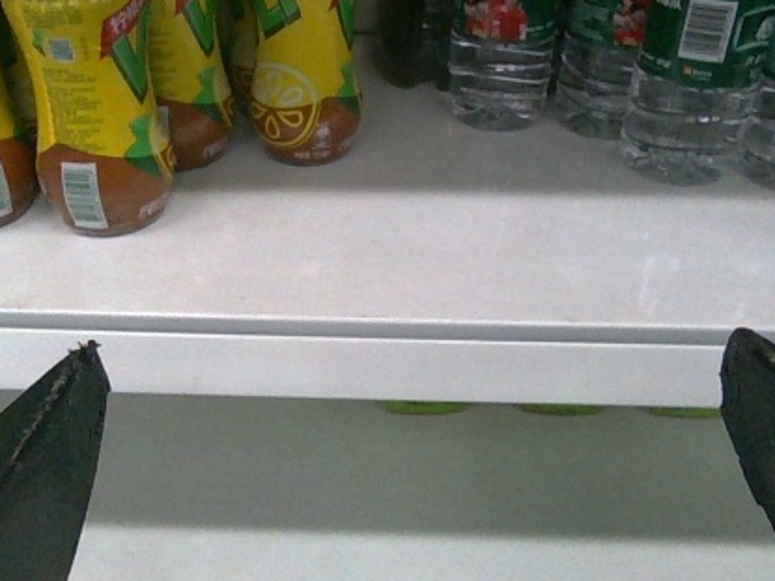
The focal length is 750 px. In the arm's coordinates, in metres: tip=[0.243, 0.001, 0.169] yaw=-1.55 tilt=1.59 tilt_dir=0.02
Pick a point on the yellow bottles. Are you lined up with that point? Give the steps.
Yellow bottles: pixel (84, 4)
Going straight down, the gripper lands: below the image
Gap right in the image ≈ -0.117 m
Gap up in the image ≈ 0.248 m
Image right, in the arm's axes = (cos(yaw), sin(yaw)) = (cos(-1.55), sin(-1.55)) = (0.021, -1.000)
Image up, in the arm's axes = (-sin(yaw), cos(yaw)) = (1.000, 0.021)
Move = gap right * image right + gap up * image up = -0.117 * (0.021, -1.000) + 0.248 * (1.000, 0.021) = (0.246, 0.122) m
Target = tip + move = (0.243, 0.001) + (0.246, 0.122) = (0.489, 0.123) m
Length of the move = sqrt(0.246^2 + 0.122^2) = 0.275 m
Lined up (within 0.02 m)? 0.275 >= 0.02, so no
